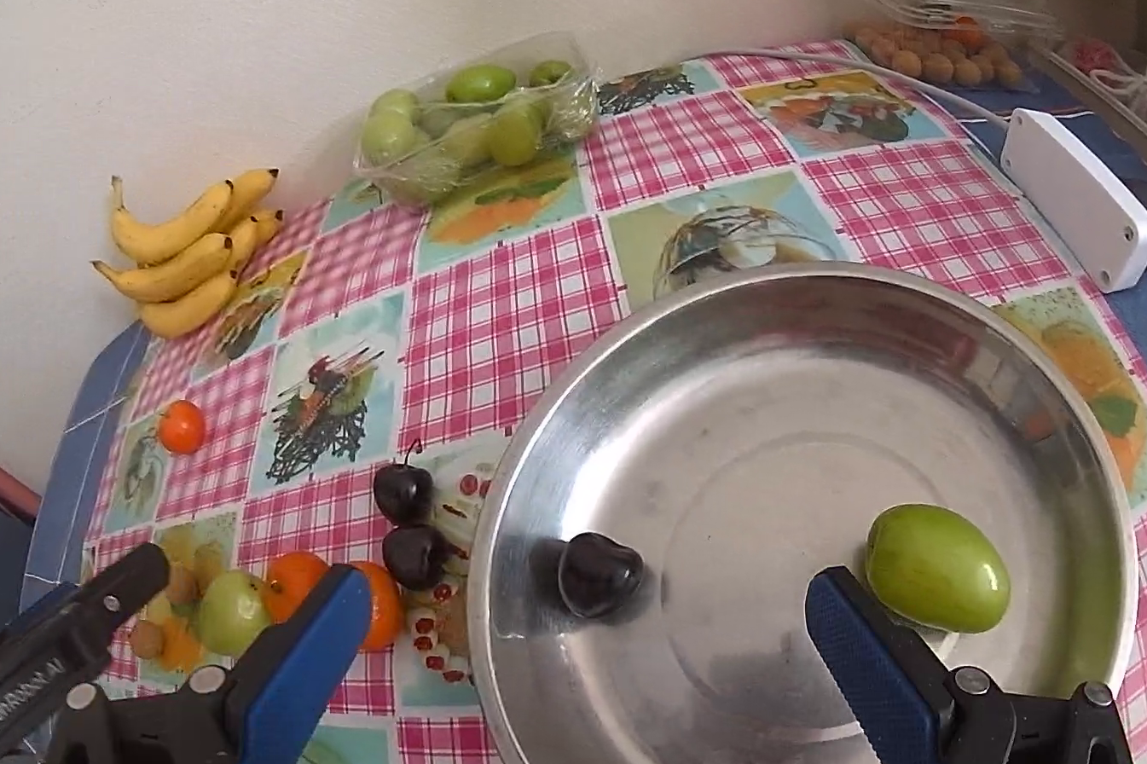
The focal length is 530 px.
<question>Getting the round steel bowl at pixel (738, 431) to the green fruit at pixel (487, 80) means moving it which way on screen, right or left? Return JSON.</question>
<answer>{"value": "left"}</answer>
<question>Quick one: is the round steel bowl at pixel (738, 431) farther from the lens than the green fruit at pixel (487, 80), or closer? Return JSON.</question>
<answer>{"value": "closer"}</answer>
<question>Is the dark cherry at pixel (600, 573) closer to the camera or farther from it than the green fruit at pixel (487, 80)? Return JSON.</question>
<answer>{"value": "closer"}</answer>
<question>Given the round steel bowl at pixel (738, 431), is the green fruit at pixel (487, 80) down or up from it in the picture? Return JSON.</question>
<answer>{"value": "up"}</answer>
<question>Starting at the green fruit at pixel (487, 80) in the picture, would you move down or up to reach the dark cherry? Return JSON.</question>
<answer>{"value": "down"}</answer>
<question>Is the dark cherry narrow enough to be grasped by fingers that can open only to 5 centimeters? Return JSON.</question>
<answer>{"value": true}</answer>
